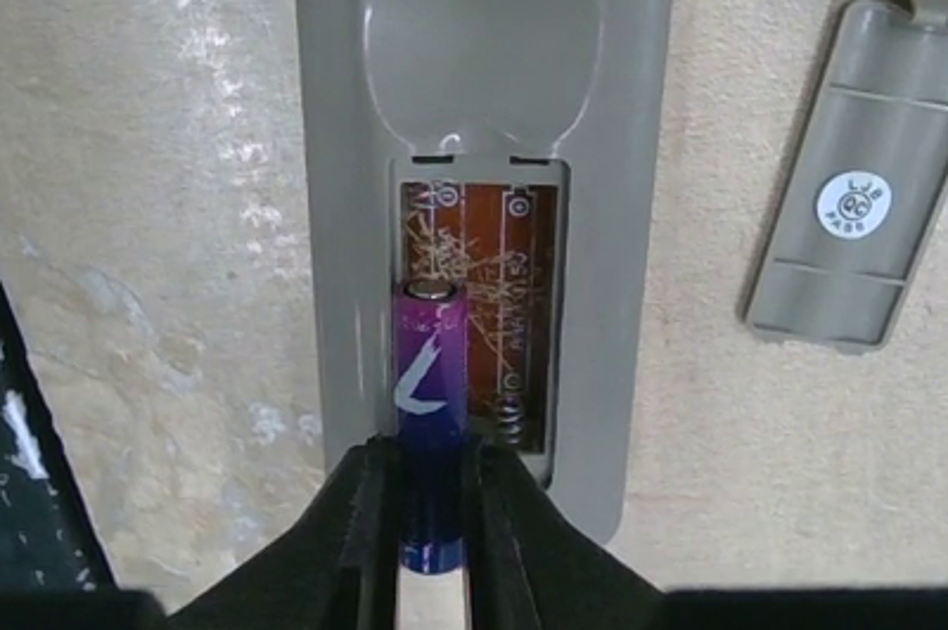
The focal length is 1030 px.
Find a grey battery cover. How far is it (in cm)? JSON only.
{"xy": [913, 43], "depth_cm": 14.7}
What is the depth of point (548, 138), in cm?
13.3
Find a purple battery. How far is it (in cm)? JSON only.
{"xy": [432, 320], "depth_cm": 14.0}
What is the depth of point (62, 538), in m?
0.20
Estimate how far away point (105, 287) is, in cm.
17.3
